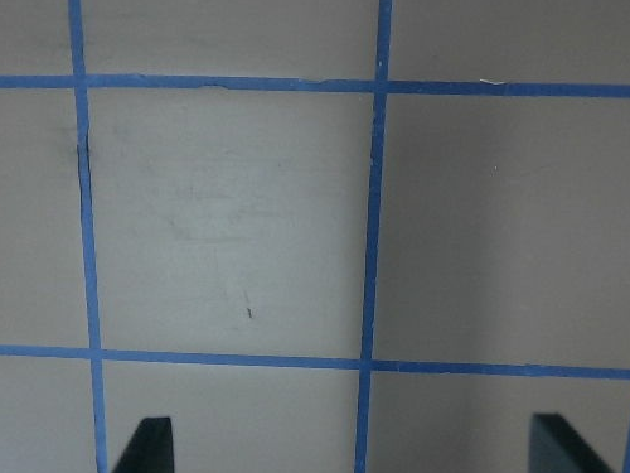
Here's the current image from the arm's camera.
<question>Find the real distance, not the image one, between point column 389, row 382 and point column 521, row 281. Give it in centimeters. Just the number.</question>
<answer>14.3</answer>
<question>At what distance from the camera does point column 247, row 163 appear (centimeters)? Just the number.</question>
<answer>47.4</answer>
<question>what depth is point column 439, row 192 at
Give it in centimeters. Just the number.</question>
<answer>47.6</answer>
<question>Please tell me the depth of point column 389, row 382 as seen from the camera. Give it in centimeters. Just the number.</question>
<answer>52.0</answer>
